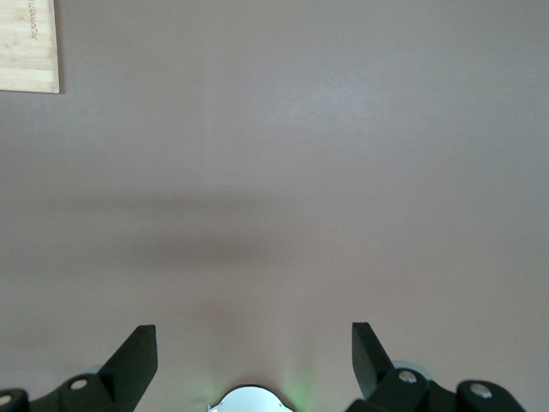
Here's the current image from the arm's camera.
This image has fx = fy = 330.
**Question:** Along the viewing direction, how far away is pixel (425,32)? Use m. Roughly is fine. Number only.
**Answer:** 0.56

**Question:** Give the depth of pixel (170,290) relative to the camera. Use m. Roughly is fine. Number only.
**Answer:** 0.67

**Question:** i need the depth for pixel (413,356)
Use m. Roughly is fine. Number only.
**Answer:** 0.69

